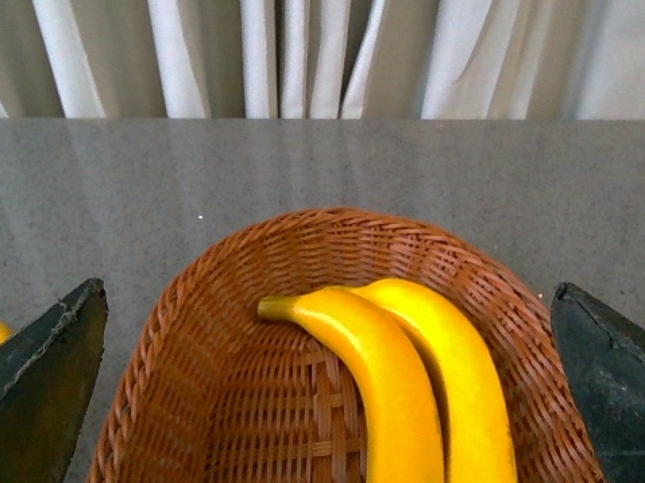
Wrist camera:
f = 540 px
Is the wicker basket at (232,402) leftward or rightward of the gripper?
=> left
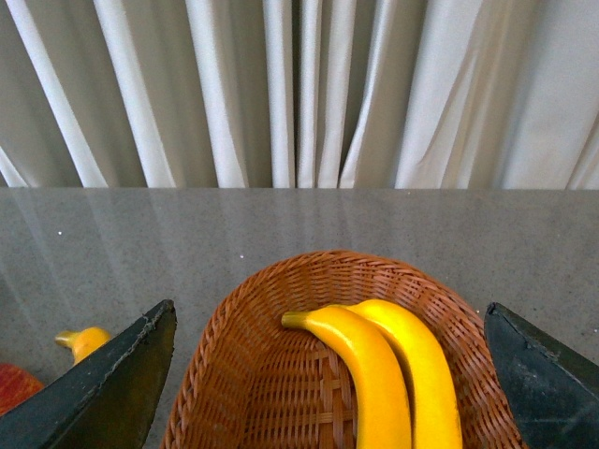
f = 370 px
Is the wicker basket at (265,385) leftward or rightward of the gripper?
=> left
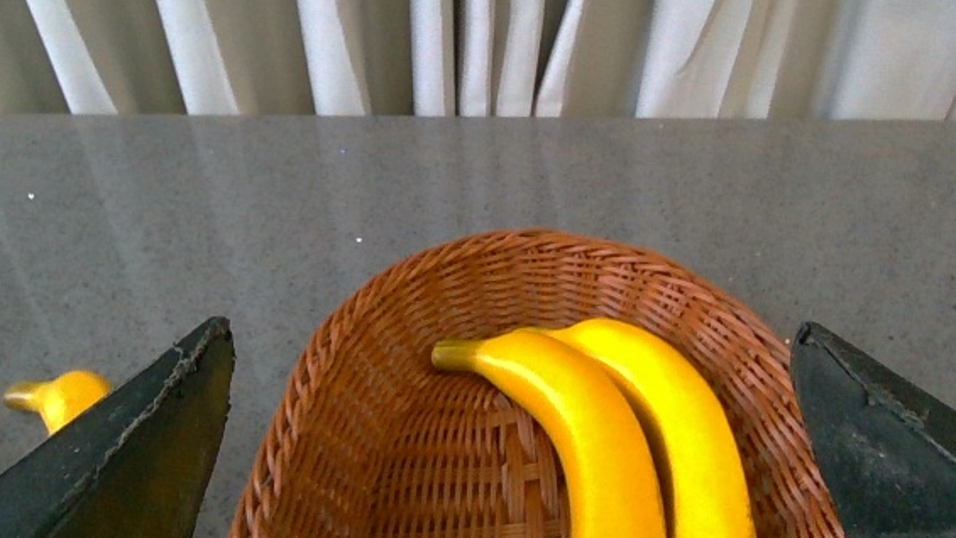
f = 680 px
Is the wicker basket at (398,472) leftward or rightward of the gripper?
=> left
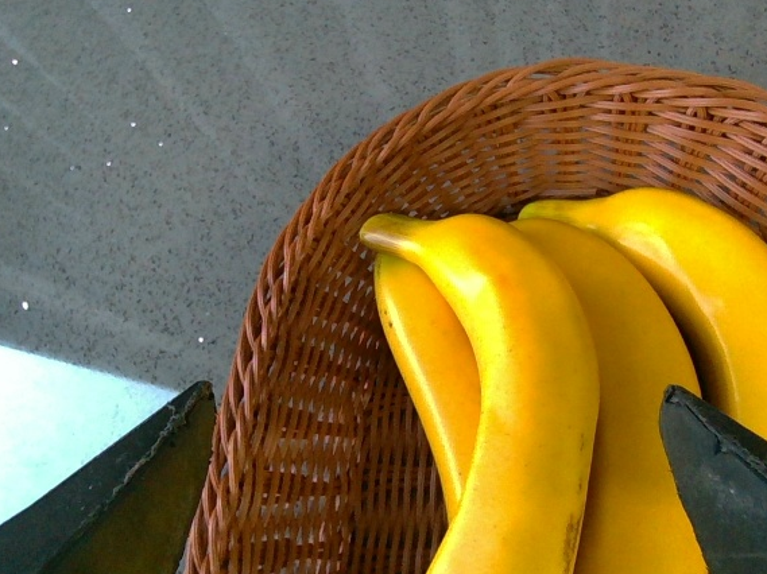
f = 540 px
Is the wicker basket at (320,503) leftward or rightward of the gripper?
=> left
